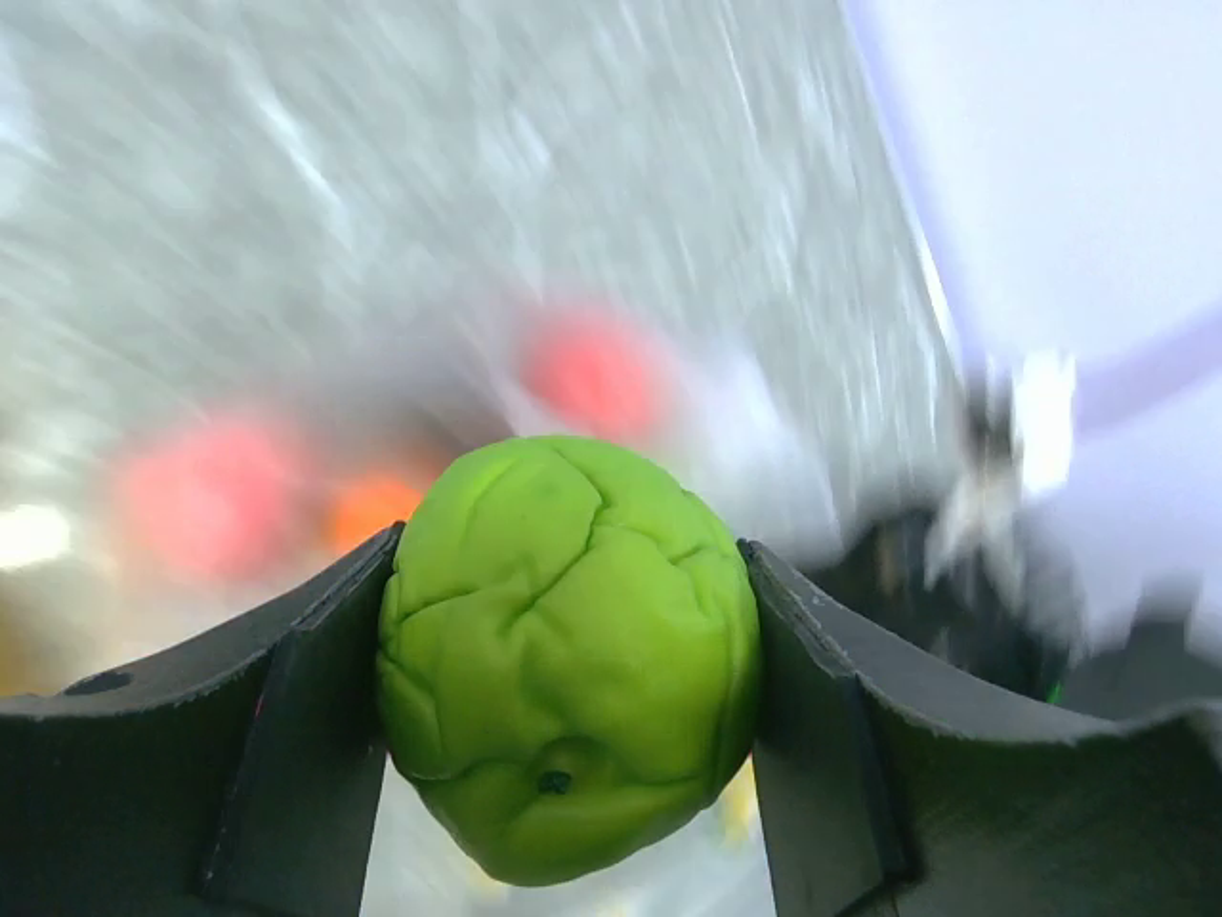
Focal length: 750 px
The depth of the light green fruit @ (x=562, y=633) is 4in.
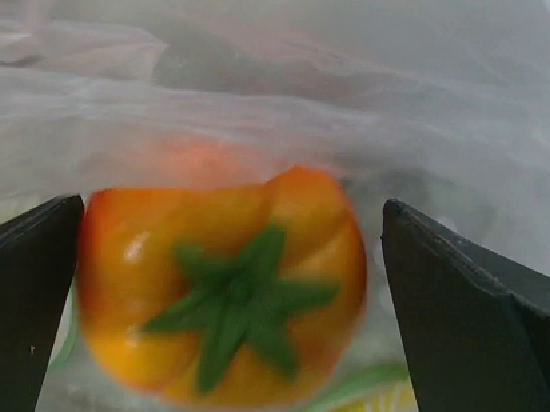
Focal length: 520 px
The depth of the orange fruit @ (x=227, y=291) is 5in.
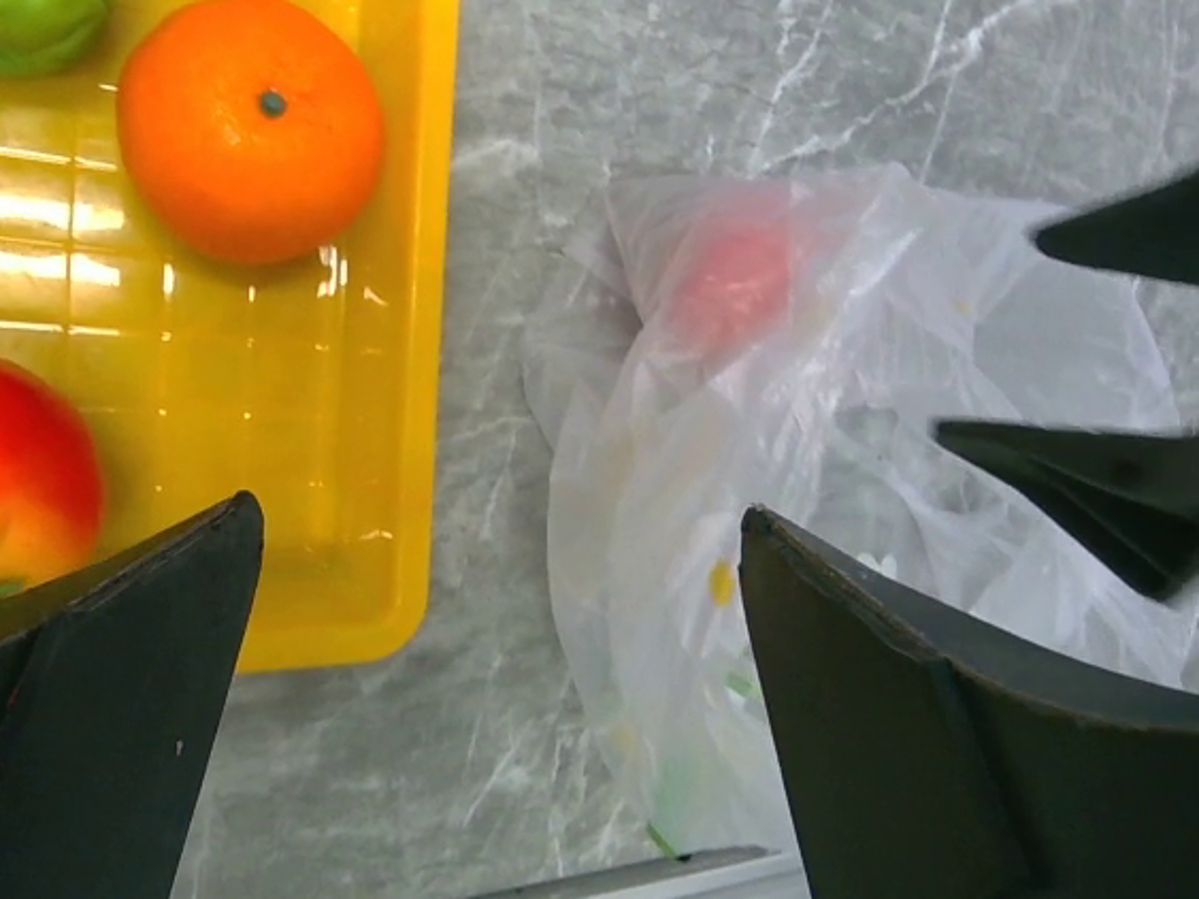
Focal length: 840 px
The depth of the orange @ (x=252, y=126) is 9in.
